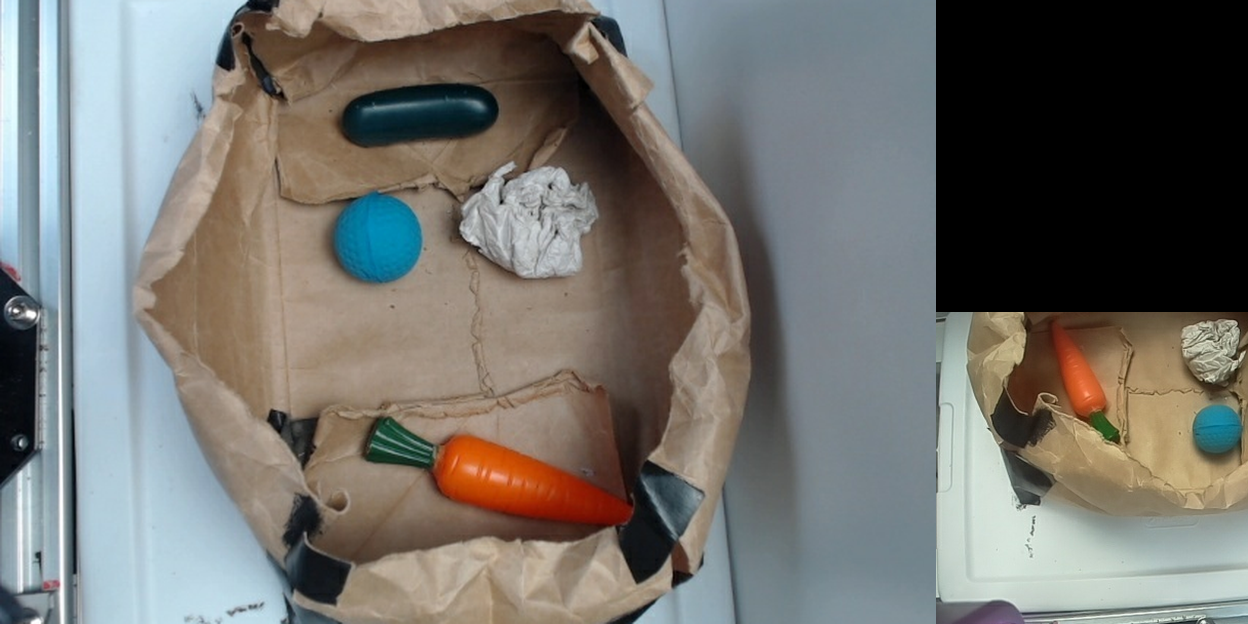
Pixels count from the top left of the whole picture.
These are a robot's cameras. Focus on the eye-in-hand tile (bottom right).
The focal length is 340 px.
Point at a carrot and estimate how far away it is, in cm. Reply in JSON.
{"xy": [1080, 379], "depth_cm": 27.9}
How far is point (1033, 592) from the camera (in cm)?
28.6
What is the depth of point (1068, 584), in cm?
28.7
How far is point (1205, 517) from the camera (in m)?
0.292
